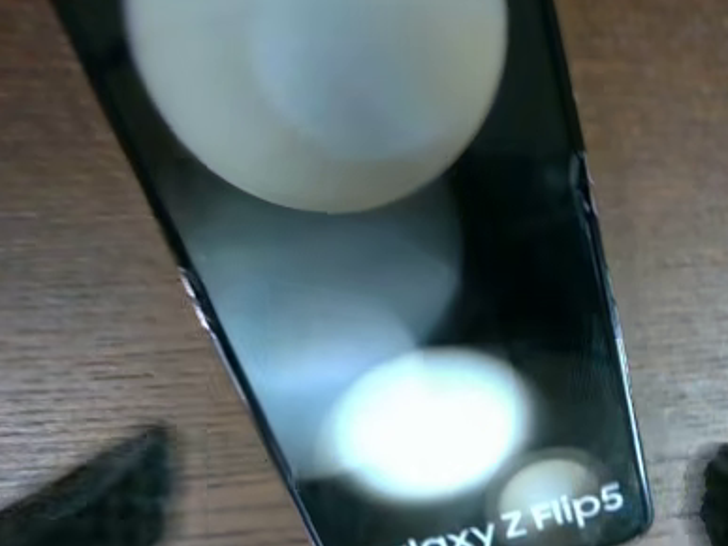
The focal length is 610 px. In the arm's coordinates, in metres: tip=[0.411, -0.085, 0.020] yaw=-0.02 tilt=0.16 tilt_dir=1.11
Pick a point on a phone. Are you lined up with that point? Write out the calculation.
Phone: at (412, 321)
Spot straight below the gripper: (436, 394)
Gap right in the picture ≈ -0.004 m
Gap up in the picture ≈ 0.016 m
Picture right, in the arm's axes = (cos(yaw), sin(yaw)) = (cos(-0.02), sin(-0.02)) = (1.000, -0.020)
Picture up, in the arm's axes = (-sin(yaw), cos(yaw)) = (0.020, 1.000)
Move = gap right × picture right + gap up × picture up = -0.004 × (1.000, -0.020) + 0.016 × (0.020, 1.000) = (-0.004, 0.016) m
New position = tip + move = (0.411, -0.085) + (-0.004, 0.016) = (0.407, -0.069) m
Length of the move = √((-0.004)² + 0.016²) = 0.016 m
Lined up (within 0.02 m)? 0.016 < 0.02, so yes
